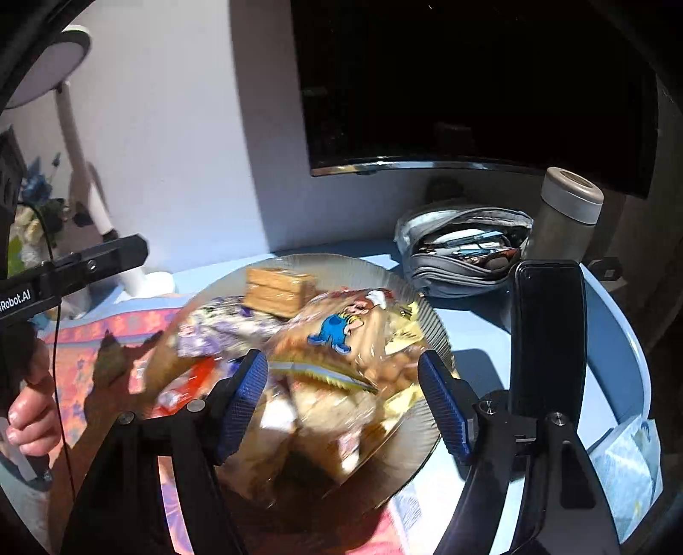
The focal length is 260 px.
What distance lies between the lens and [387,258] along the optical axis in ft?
1.36

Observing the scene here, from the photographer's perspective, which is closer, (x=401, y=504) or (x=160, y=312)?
(x=401, y=504)

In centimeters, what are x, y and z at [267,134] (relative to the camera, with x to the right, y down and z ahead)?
(-10.1, -21.3, 31.8)

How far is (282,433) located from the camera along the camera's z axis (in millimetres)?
148

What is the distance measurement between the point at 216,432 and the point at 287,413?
0.10 m

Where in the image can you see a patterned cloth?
(94, 341)

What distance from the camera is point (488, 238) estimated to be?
0.32 m

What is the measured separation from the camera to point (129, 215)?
1.139 feet

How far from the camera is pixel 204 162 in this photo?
1.070 feet

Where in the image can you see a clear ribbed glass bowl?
[431,324]

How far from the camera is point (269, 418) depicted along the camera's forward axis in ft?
0.50

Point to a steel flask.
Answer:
[565, 213]

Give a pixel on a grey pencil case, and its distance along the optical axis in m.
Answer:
(462, 252), 0.303 m

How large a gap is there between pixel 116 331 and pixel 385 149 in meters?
0.46

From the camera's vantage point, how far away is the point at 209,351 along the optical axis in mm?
180

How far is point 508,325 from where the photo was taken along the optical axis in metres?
0.28

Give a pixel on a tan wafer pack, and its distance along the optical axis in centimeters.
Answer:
(280, 290), 22.4 centimeters

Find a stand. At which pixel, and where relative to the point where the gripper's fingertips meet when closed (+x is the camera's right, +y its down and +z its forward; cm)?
(548, 337), offset (14.1, -0.1, 0.6)

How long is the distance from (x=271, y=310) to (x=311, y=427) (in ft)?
0.34

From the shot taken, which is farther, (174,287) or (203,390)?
(174,287)

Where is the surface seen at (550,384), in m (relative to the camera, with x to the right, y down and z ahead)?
(0.146, 0.068, 0.129)

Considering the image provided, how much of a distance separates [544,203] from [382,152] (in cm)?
18.0

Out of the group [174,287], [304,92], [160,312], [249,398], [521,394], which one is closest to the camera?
[249,398]
